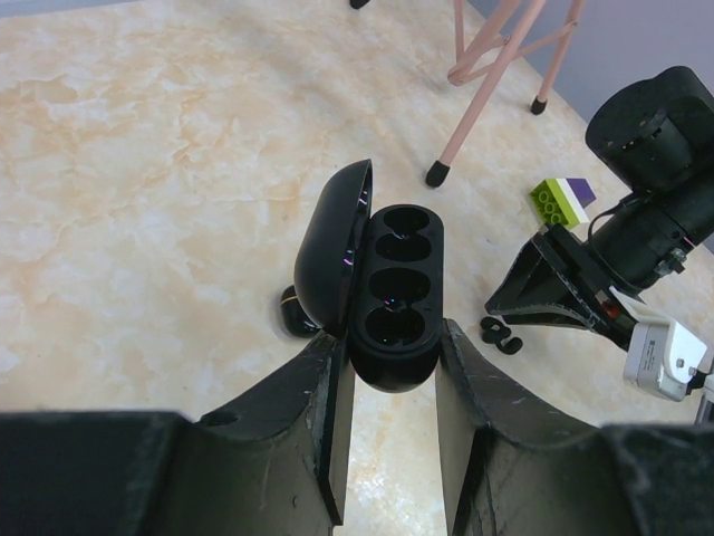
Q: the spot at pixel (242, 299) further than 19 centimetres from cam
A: Yes.
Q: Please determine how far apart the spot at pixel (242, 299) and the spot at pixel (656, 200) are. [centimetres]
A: 31.1 centimetres.
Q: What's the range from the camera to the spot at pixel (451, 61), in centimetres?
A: 66.1 centimetres.
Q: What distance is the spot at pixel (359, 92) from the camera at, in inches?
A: 21.5 inches.
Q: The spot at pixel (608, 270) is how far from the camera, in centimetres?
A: 34.3 centimetres.
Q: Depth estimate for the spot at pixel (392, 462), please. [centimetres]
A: 35.4 centimetres.
